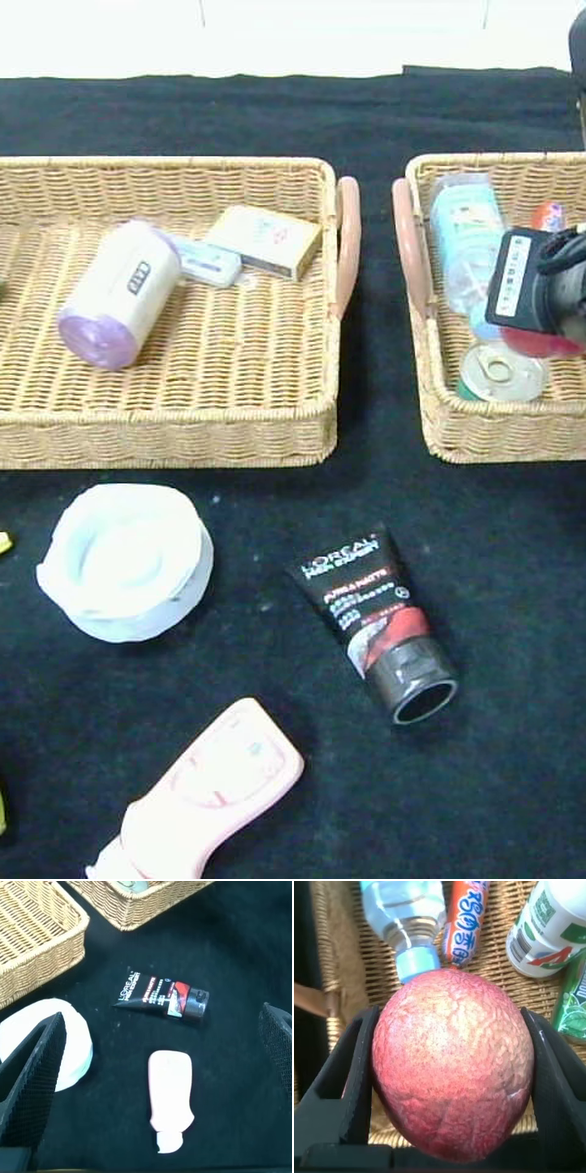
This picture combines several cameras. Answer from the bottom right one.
Question: need width of the red mottled fruit at pixel (450, 1064)
Give it in metres. A rough figure will do. Digits only.
Answer: 0.06

